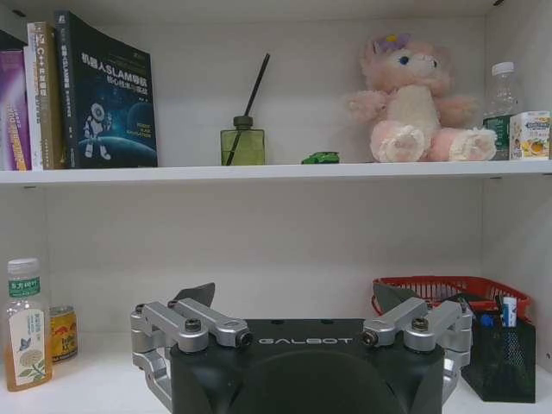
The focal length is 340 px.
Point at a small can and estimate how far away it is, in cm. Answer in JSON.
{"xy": [61, 334], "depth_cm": 61.0}
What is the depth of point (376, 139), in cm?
55.5
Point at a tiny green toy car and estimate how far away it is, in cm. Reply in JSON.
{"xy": [321, 159], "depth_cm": 52.6}
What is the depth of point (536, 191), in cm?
57.3
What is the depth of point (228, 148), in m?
0.687
